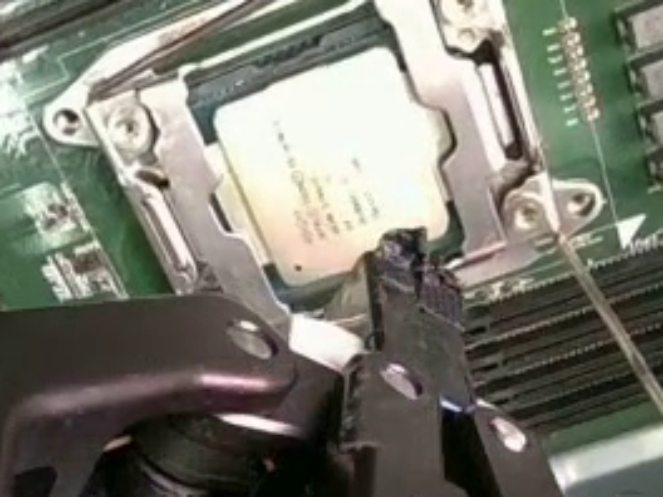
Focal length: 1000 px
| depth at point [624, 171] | 8 in |
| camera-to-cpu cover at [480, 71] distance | 8 in |
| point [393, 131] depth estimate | 8 in |
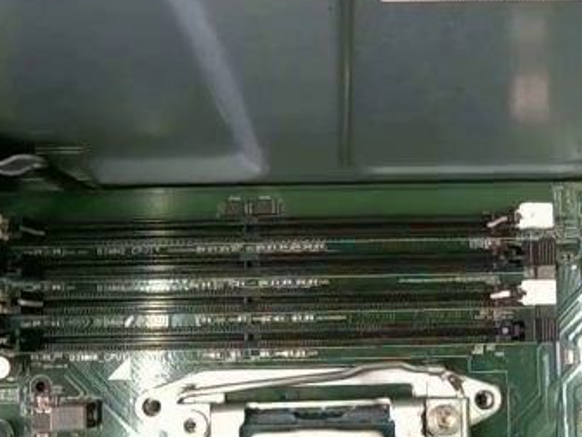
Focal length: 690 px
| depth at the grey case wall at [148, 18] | 4 in |
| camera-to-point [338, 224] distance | 8 in |
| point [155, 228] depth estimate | 8 in |
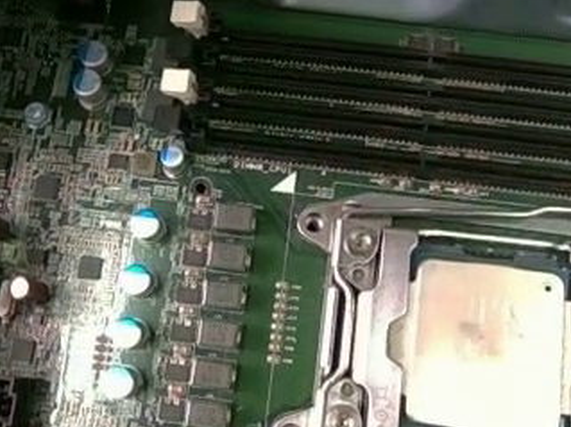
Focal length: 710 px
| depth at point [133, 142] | 8 in |
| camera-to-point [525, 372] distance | 7 in |
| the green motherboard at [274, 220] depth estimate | 8 in |
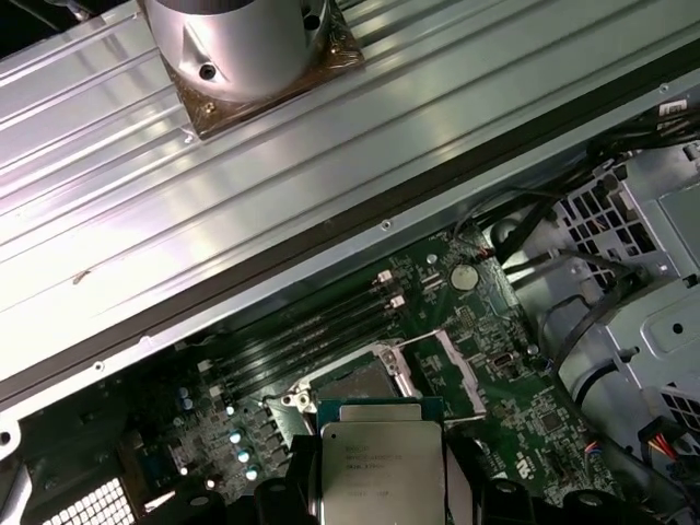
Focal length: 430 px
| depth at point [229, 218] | 15 in |
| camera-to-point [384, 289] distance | 13 in |
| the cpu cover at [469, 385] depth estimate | 11 in |
